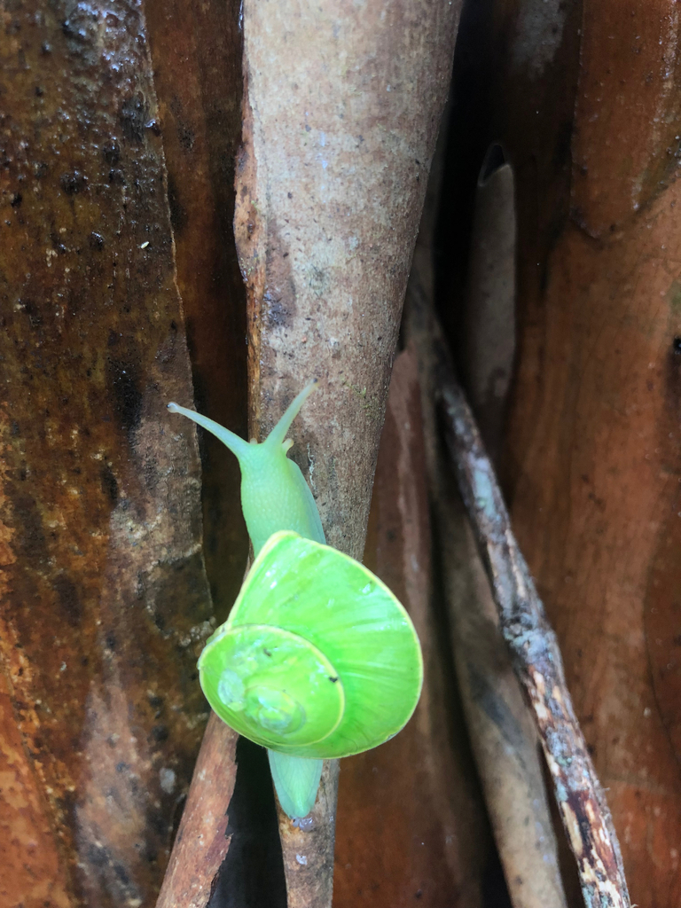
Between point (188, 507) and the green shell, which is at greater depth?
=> Point (188, 507).
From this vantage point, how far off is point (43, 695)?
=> 0.149 m.
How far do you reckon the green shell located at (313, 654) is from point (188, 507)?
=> 0.051 m.
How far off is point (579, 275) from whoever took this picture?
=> 0.160 m.
